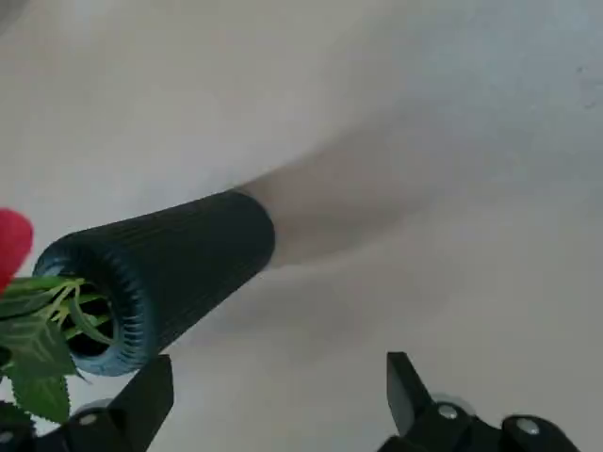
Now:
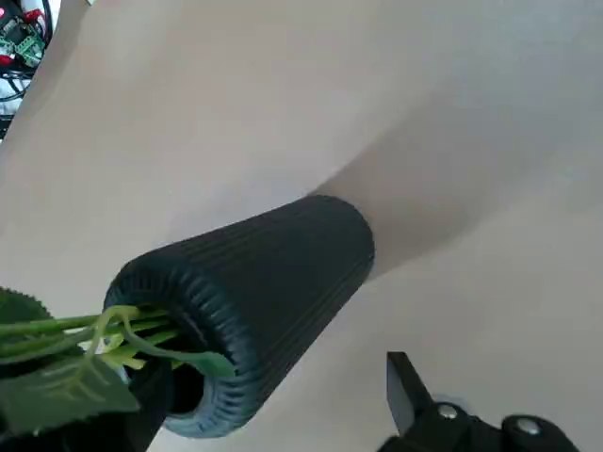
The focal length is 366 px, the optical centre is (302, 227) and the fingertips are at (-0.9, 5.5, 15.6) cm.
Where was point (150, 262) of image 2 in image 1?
[80, 240]
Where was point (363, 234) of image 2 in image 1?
[266, 233]
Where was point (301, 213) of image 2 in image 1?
[213, 209]
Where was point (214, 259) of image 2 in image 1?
[131, 243]
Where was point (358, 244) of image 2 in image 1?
[259, 241]
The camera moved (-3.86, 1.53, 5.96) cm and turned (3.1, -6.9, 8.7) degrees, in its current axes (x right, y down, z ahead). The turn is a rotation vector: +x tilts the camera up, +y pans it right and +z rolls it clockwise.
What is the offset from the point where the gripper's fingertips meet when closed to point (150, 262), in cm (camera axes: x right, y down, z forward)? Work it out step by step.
Match in image 1: (80, 240)
Lens distortion: too large to triangulate
Depth: about 16.2 cm
Right of the camera = (x - centre x) * depth / focal length = (150 - 302) * 16.2 / 366 = -6.7 cm
Down from the camera = (y - centre y) * depth / focal length = (262 - 227) * 16.2 / 366 = 1.5 cm
From the fingertips = (right, down, depth) - fingertips = (-6.7, 1.5, 16.2) - (-0.9, 5.5, 15.6) = (-5.8, -4.0, 0.6) cm
Between the fingers? no
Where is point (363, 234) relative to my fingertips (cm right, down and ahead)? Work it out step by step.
Match in image 1: (266, 233)
Lens distortion: small
With the camera's turn undone = (266, 233) rotated by (-3.1, 6.9, -8.7) degrees = (313, 255)
Shift in x = 313 - 363 = -50 px
Pixels from centre = 313 - 302 = 11 px
Depth = (focal length * move right - pixels from centre * move ahead) / shift = (366 * (-3.86) - 11 * 5.96) / (-50) = (-1412.76 - 65.56) / (-50) = -1478.32 / (-50) = 29.6 cm
Right of the camera = (x - centre x) * depth / focal length = (363 - 302) * 29.6 / 366 = 4.9 cm
Down from the camera = (y - centre y) * depth / focal length = (234 - 227) * 29.6 / 366 = 0.6 cm
From the fingertips = (right, down, depth) - fingertips = (4.9, 0.6, 29.6) - (-0.9, 5.5, 15.6) = (5.8, -4.9, 14.0) cm
Between the fingers? no
